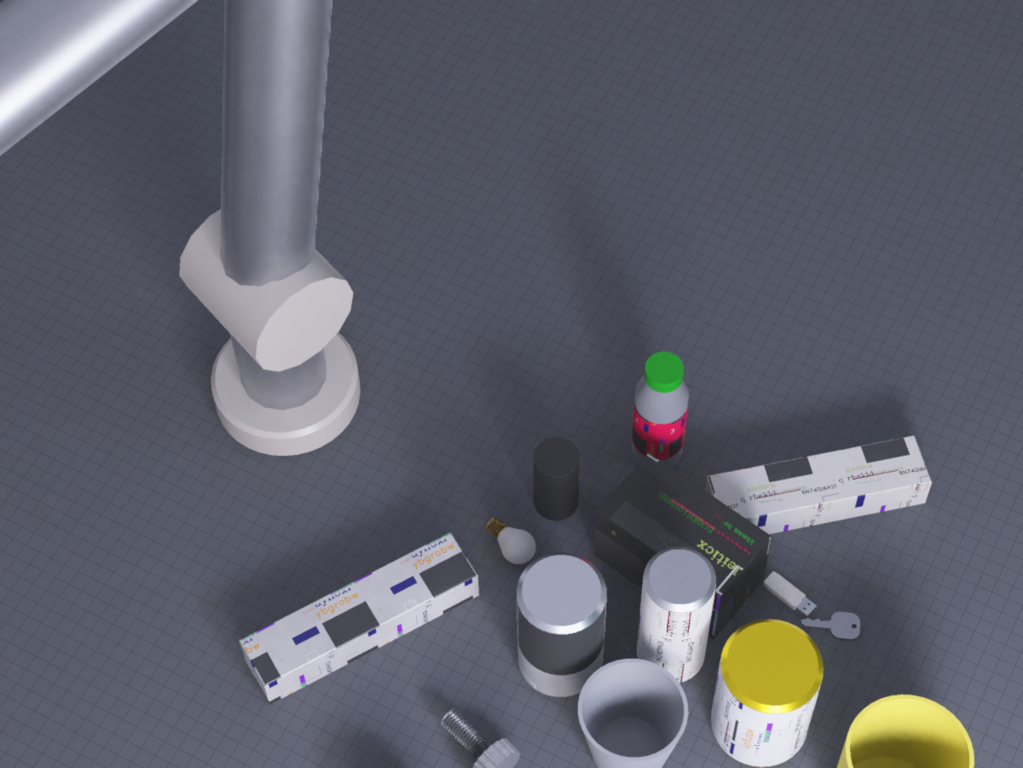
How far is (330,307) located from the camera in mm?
1581

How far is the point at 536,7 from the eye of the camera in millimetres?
1963

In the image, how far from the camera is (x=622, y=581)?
1.636 metres

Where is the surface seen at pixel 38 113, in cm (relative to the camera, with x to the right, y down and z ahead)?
(-28.6, -16.4, 124.1)

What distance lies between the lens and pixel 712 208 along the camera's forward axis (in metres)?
1.832

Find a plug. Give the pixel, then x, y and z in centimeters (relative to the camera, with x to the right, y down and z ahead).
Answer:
(789, 594), at (22.0, 16.6, 162.0)

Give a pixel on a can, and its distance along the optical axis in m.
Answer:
(765, 692), 1.465 m

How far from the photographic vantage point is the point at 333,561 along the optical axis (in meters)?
1.649

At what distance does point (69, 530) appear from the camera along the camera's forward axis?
166.7 centimetres

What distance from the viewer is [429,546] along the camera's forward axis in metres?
1.613

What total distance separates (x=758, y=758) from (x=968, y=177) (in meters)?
0.606

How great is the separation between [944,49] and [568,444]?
0.597 m

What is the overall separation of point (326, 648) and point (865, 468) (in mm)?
454

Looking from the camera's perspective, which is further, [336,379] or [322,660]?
[336,379]

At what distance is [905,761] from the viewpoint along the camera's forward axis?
1.547m

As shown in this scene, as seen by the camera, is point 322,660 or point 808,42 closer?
point 322,660

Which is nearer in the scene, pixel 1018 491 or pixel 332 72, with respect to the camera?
pixel 1018 491

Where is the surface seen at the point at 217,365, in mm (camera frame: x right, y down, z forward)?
(-245, -15, 1708)

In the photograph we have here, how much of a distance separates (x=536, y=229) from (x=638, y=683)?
0.467 metres
